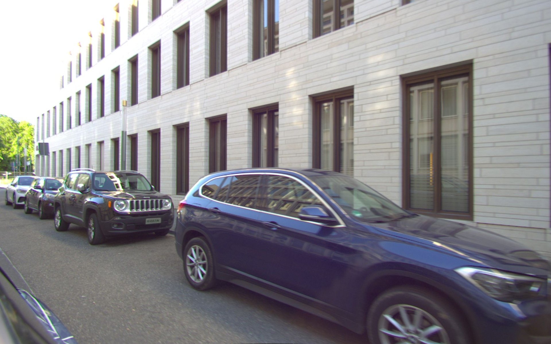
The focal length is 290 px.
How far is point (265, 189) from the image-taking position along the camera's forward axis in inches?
128

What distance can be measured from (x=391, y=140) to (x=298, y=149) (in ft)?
8.36

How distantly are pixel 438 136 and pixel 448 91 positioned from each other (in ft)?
3.25

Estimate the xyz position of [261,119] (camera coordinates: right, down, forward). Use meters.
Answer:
(-0.34, -1.74, 9.92)

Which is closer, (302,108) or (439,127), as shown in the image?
(439,127)

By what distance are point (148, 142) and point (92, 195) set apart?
8197 millimetres

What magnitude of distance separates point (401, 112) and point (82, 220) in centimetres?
759

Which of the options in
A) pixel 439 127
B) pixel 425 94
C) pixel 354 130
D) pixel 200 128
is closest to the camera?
pixel 439 127

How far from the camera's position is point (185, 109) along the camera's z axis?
11.9 metres

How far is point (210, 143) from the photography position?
11.1m

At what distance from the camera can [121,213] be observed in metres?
6.04

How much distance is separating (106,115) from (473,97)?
744 inches

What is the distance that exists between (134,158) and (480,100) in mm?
15657

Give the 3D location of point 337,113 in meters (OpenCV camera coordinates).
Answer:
(1.78, -1.49, 7.65)

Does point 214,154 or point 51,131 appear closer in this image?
point 214,154

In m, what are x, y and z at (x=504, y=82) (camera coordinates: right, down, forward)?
(4.12, -1.52, 5.07)

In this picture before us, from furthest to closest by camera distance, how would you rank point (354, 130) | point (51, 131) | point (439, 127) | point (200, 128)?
point (51, 131) > point (200, 128) > point (354, 130) > point (439, 127)

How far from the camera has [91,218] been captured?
249 inches

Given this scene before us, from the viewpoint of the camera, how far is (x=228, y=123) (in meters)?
10.0

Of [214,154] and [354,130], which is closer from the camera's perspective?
[354,130]

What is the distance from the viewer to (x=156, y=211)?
659cm

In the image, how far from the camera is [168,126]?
1276 cm

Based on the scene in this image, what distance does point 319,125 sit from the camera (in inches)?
316
